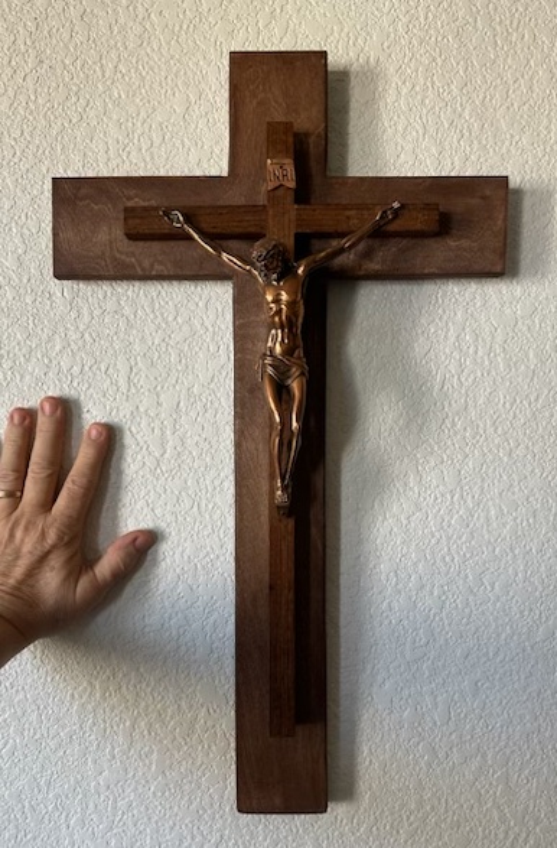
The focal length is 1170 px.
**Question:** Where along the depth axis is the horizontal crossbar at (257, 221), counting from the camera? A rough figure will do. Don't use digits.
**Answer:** Nine hundred five millimetres.

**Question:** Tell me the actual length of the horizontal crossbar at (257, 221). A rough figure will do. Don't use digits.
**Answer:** Two hundred forty-three millimetres.

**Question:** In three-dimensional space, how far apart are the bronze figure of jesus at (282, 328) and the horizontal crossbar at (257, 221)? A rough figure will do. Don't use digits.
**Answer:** Ninety-two millimetres.

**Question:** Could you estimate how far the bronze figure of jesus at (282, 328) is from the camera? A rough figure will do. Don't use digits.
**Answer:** Eight hundred seventy-four millimetres.

